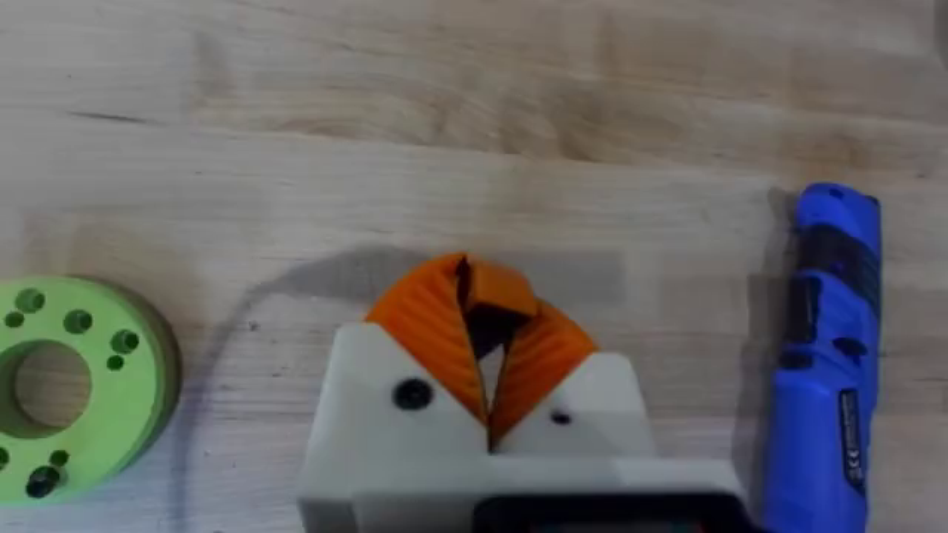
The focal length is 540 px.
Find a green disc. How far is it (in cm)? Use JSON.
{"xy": [70, 311], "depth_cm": 21.4}
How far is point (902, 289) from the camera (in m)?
0.33
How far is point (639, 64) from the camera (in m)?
0.31
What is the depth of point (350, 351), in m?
0.16
